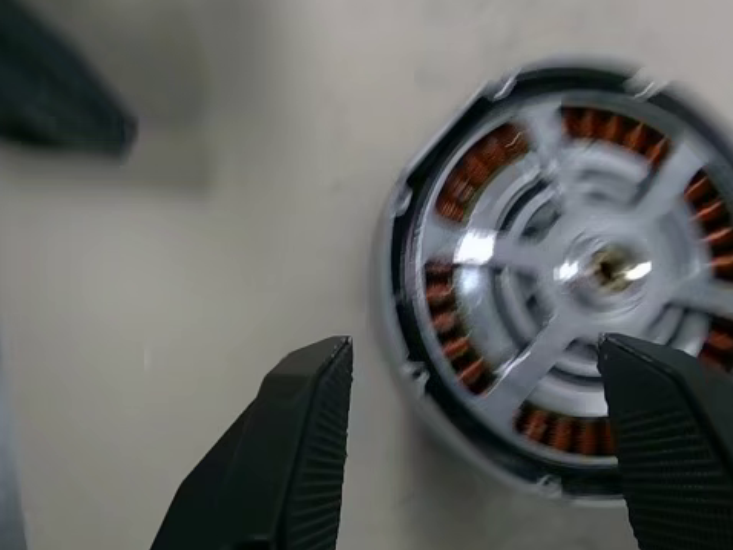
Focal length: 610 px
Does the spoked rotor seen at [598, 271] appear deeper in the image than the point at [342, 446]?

Yes

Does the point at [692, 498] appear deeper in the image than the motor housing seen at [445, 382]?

No

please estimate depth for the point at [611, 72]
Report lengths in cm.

Roughly 13.0 centimetres

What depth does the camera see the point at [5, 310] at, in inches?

Roughly 5.2 inches

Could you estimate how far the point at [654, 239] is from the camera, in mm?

Roughly 128 millimetres

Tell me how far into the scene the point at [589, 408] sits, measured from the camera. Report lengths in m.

Roughly 0.125 metres

